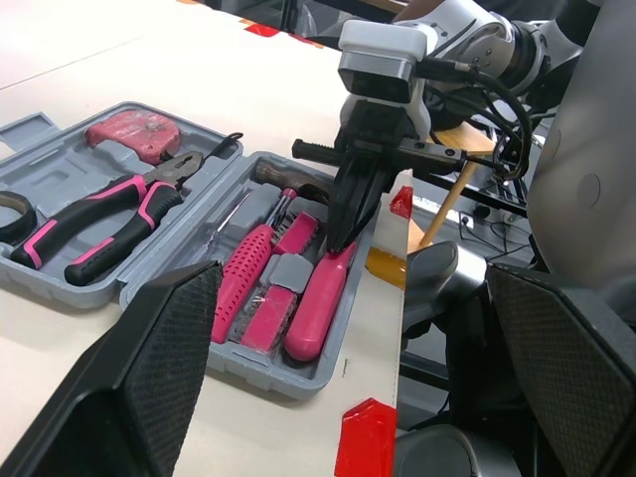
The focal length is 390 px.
the pink handles, width
Give it in millimetres. Tell me briefly. It measures about 22 millimeters.
Looking at this photo, what's the depth of the pink handles in millimetres? Tell me briefly. That's 237 millimeters.
